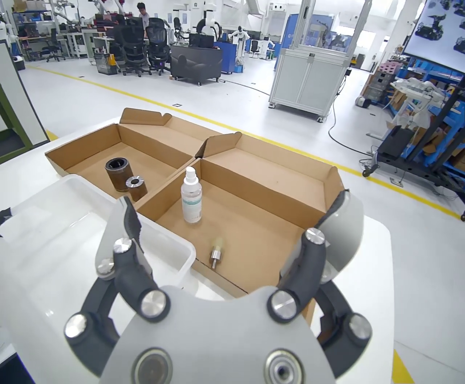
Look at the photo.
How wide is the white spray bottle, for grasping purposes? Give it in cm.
around 3.8 cm
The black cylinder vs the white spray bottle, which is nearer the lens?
the white spray bottle
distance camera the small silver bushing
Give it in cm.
around 37.9 cm
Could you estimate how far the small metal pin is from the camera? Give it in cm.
around 32.1 cm
